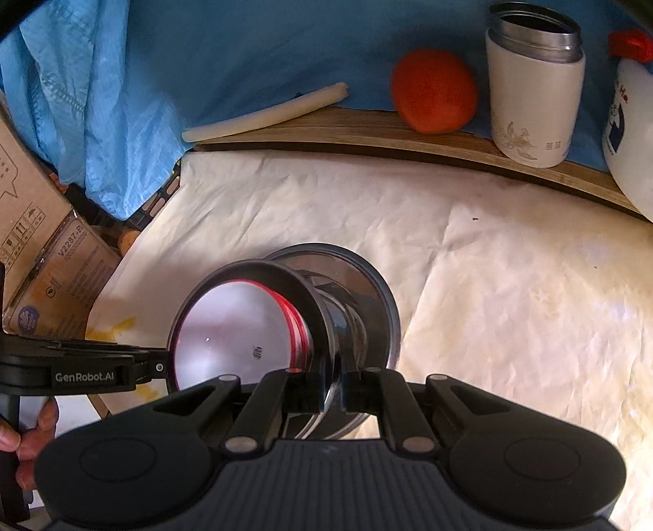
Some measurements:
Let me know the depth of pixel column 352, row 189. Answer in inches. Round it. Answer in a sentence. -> The range from the camera to pixel column 352, row 189 is 12 in.
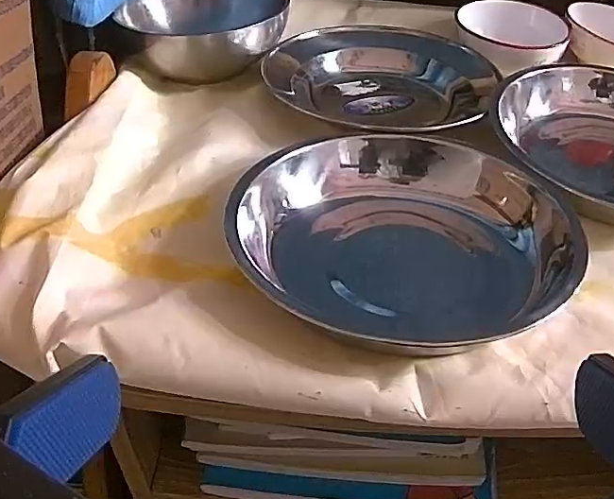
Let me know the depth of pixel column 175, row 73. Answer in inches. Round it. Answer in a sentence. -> The range from the camera to pixel column 175, row 73 is 17 in.
